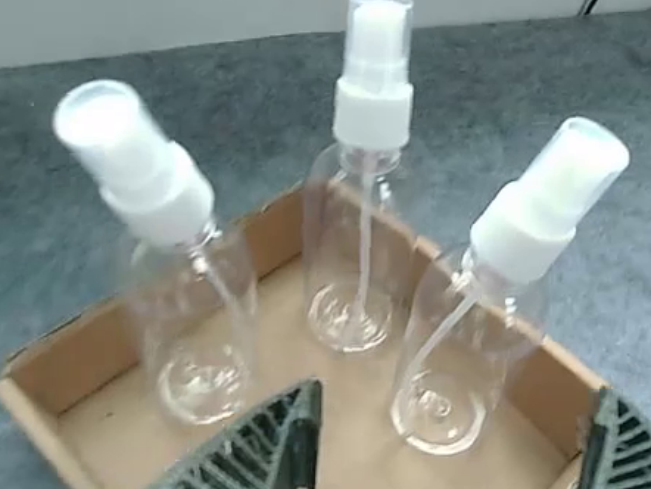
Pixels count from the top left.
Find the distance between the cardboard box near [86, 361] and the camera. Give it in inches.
I'd say 9.8in.
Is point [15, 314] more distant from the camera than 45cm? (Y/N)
N.
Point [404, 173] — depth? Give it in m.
I'd say 0.217m.
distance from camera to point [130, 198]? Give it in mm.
It's roughly 156mm from the lens.
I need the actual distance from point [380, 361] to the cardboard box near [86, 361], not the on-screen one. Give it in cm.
Somewhere around 11.2cm.
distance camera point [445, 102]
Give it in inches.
About 15.1in.
